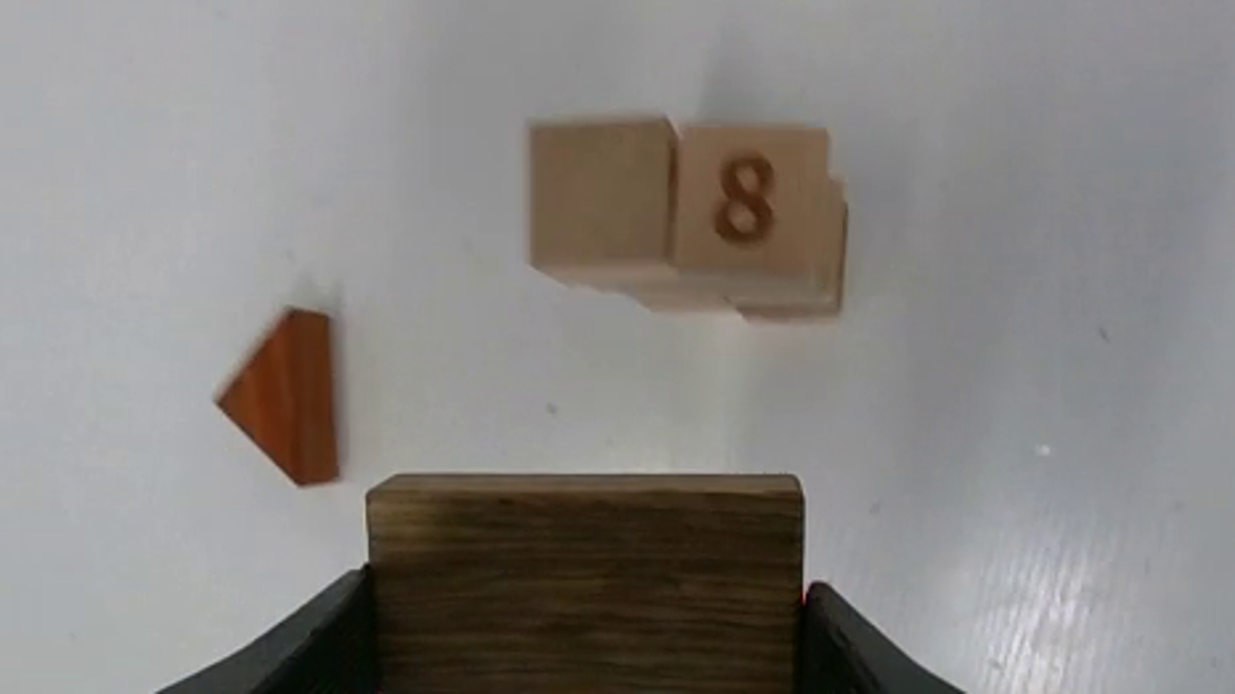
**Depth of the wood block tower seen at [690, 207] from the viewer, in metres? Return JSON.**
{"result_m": 0.211}

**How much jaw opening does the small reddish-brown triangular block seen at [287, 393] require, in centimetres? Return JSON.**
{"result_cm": 3.8}

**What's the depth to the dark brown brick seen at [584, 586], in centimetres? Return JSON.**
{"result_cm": 14.0}

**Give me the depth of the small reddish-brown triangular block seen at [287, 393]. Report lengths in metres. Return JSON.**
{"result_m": 0.341}

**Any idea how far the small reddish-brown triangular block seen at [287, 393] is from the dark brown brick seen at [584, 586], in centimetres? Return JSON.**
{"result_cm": 23.1}

